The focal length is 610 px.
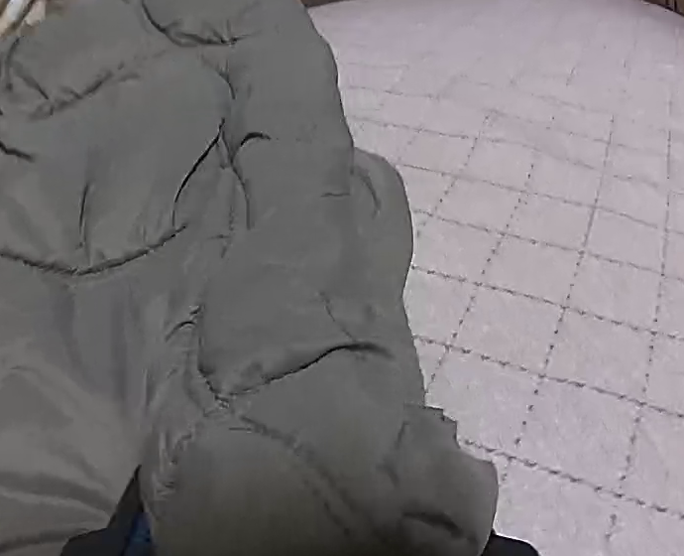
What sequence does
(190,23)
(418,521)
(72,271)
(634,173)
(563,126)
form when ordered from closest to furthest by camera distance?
(418,521), (72,271), (190,23), (634,173), (563,126)

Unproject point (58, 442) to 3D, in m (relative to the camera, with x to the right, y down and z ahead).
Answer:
(-0.060, 0.034, 0.115)

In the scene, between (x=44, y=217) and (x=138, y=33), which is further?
(x=138, y=33)

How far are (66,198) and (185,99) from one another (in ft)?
0.18

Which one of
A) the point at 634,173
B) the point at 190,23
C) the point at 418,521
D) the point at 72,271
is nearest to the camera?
the point at 418,521

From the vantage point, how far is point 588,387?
18.7 centimetres

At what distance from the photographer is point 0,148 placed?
0.591 ft

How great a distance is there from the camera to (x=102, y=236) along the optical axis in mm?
158

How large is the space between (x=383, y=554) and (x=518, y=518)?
0.312ft

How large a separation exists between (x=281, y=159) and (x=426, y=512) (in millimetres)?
108

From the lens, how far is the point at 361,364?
101 mm

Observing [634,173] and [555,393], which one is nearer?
[555,393]

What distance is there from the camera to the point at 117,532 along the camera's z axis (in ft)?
0.28

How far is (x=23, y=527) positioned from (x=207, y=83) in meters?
0.15

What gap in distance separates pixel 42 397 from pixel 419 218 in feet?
0.62

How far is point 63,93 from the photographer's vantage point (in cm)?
20.2

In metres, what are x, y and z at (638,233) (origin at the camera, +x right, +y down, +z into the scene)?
(0.129, -0.021, 0.242)

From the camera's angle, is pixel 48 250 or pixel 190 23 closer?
pixel 48 250

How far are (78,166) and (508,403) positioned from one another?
0.15 metres

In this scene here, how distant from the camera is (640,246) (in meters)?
0.23

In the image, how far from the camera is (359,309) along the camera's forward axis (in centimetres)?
11.7

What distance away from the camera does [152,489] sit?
9.0 centimetres

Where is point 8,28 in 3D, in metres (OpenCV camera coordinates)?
(-0.338, -0.266, 0.525)
